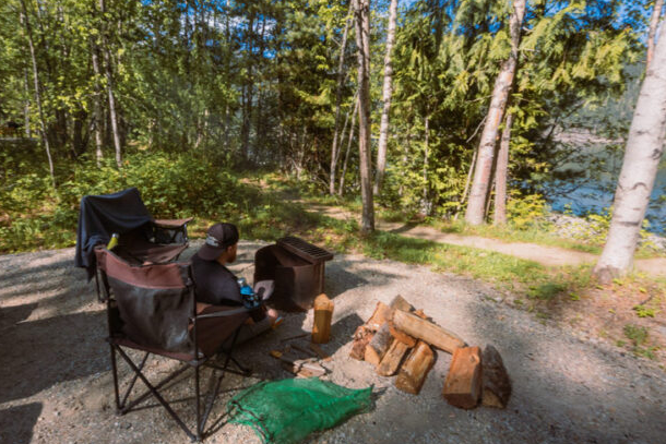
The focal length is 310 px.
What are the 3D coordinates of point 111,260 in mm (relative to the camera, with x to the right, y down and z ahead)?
(-1633, 276, 2094)

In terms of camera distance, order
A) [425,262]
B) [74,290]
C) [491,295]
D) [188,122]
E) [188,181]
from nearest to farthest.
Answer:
[74,290] < [491,295] < [425,262] < [188,181] < [188,122]

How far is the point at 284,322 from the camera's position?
3926 millimetres

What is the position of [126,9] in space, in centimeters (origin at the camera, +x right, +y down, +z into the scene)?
(-584, -596, 780)

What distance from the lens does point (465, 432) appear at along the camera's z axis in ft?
8.59

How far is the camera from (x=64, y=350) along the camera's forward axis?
115 inches

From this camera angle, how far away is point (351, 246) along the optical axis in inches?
276

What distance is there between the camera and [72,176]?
333 inches

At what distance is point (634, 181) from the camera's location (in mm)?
4975

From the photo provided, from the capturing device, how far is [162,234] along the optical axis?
15.3ft

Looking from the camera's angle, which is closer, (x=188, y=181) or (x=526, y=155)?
(x=188, y=181)

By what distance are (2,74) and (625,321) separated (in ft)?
77.5

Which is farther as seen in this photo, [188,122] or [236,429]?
[188,122]

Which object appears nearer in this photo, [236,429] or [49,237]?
[236,429]

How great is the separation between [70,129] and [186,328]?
26.7 m

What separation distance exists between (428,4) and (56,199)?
12.4 m

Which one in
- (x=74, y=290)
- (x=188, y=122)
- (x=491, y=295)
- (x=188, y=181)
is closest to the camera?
(x=74, y=290)

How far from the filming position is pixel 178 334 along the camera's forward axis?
2113 millimetres

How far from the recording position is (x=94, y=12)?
7200mm

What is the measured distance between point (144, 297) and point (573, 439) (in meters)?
3.37

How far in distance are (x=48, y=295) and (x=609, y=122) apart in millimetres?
15840

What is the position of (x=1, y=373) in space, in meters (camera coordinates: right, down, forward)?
(-3.05, 1.39, 2.53)

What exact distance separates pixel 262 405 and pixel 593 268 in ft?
18.5
